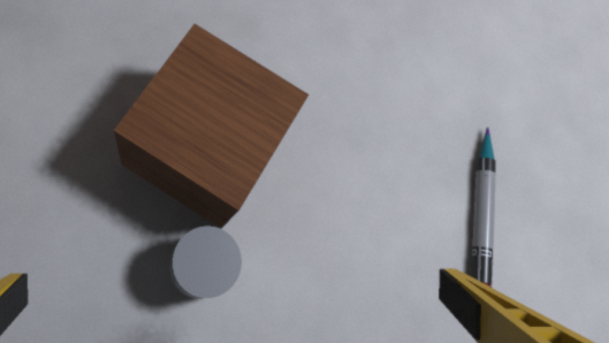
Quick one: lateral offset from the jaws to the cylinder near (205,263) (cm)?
left by 1 centimetre

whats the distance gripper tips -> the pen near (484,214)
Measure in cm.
18 centimetres

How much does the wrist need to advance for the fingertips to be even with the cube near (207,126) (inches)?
3 inches

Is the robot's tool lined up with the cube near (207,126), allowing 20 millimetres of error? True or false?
false

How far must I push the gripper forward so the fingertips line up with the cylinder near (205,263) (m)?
0.08 metres

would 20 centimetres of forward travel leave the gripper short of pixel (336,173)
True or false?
false

